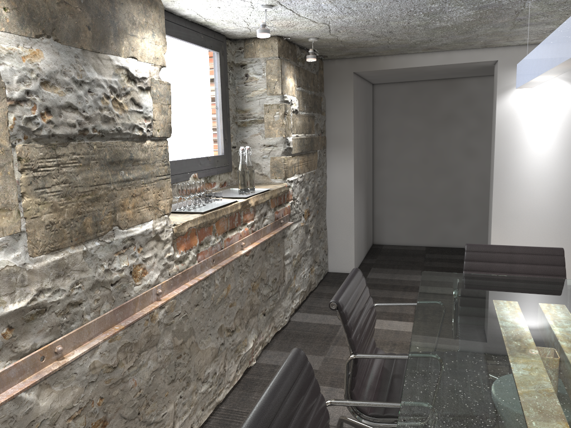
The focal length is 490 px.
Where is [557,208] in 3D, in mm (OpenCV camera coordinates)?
(2435, -52, 4430)

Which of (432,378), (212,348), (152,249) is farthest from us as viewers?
(212,348)

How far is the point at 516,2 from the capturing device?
2824mm

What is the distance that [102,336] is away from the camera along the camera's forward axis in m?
1.68

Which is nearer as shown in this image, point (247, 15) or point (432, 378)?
point (432, 378)

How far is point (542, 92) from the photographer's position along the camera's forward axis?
4.32 m

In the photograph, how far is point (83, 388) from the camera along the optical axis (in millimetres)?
1679

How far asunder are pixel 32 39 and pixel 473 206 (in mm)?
5421

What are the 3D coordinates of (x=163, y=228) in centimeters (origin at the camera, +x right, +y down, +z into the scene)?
(-52, 6, 211)

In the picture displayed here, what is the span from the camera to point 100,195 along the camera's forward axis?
172 centimetres

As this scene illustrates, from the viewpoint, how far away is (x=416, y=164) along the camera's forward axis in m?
6.06

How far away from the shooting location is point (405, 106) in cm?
599

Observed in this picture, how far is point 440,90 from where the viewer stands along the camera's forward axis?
5837mm

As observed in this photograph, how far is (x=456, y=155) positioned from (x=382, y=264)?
165 cm

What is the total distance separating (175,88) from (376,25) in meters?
1.43

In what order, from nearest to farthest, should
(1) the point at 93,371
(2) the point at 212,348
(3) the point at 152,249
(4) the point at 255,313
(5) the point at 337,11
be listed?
(1) the point at 93,371, (3) the point at 152,249, (2) the point at 212,348, (5) the point at 337,11, (4) the point at 255,313

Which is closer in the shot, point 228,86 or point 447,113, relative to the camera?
point 228,86

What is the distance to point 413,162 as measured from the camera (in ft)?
19.9

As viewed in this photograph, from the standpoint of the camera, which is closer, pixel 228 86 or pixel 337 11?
pixel 337 11

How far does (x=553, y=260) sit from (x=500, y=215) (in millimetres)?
2195

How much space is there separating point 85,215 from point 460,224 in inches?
204

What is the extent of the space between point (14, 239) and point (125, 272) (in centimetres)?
51

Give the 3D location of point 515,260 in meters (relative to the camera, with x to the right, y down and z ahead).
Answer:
(1.19, 0.24, 2.55)
